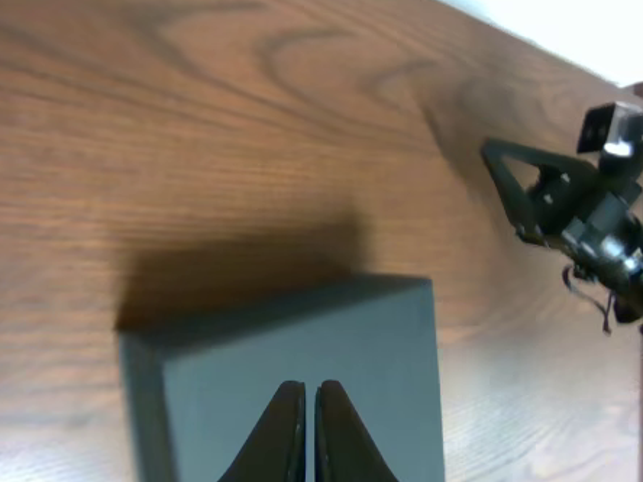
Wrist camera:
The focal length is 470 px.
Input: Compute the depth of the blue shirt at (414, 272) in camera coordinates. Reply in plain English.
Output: This photo doesn't show any blue shirt.
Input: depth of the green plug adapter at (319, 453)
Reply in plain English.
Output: I can't spot any green plug adapter.
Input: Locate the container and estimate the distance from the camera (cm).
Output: (304, 362), 27.7 cm
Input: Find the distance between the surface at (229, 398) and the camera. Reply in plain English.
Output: 24.7 cm from the camera.
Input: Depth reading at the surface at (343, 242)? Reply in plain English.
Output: That's 40.7 cm.
